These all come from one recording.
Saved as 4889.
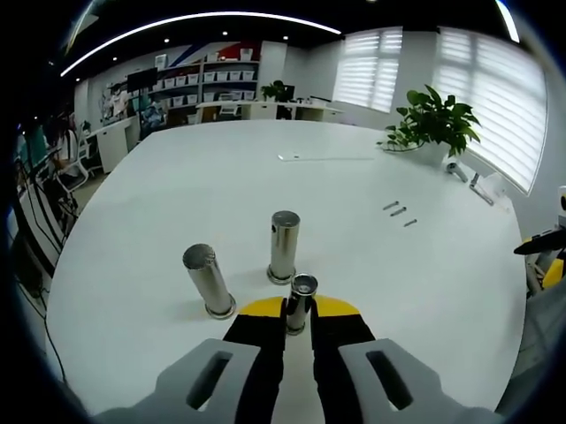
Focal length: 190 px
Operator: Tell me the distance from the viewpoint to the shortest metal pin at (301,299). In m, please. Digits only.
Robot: 0.10
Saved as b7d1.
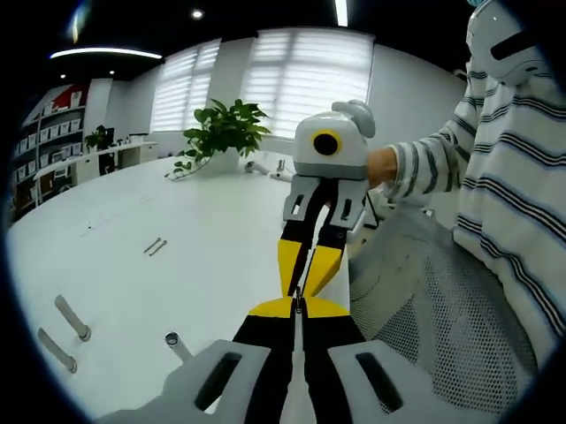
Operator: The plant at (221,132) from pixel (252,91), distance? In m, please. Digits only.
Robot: 2.09
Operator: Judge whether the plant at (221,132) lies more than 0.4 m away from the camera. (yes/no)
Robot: yes
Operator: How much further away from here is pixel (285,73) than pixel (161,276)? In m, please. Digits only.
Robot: 1.81
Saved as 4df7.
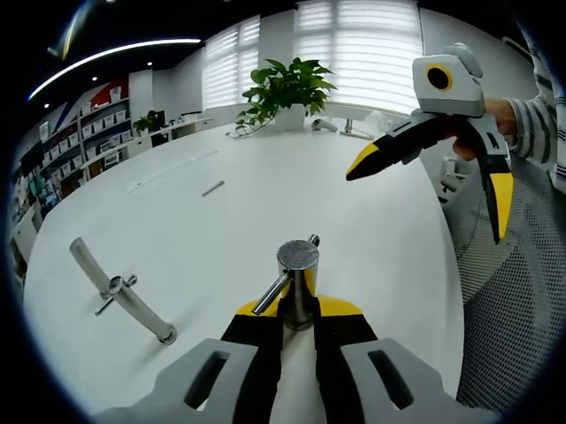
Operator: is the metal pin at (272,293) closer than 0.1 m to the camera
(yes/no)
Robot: yes
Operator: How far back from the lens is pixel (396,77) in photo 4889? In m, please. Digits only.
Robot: 2.04
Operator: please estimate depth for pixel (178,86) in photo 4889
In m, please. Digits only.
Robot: 3.06
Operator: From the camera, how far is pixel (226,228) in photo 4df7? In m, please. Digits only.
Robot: 0.20
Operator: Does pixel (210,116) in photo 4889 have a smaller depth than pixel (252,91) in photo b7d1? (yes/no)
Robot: no
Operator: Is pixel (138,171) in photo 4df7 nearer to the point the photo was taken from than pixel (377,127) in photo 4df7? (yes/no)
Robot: yes
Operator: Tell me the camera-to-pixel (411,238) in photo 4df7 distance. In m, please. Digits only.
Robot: 0.19
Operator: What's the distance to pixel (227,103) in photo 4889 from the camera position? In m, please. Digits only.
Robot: 2.50
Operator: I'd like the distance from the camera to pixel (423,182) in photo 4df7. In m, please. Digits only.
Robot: 0.35
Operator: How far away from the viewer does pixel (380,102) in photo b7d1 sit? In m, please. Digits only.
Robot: 1.85
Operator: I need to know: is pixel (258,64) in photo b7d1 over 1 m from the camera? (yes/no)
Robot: yes
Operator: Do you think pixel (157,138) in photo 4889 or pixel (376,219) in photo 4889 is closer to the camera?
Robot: pixel (376,219) in photo 4889
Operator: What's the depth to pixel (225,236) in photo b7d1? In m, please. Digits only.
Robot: 0.37
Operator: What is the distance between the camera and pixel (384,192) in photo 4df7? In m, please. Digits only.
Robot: 0.29
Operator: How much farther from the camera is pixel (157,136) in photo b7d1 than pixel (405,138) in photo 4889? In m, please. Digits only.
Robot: 2.23
